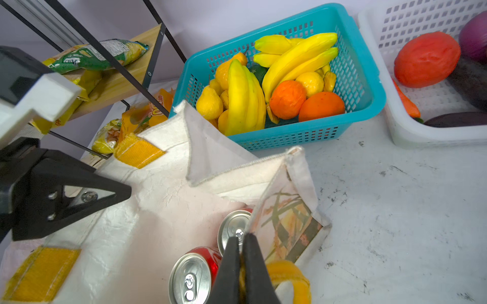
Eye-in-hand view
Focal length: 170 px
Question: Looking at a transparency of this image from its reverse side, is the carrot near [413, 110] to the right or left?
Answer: Left.

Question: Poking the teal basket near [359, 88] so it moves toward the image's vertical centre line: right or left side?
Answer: Right.

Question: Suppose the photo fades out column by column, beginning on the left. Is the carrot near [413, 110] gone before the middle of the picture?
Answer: No.

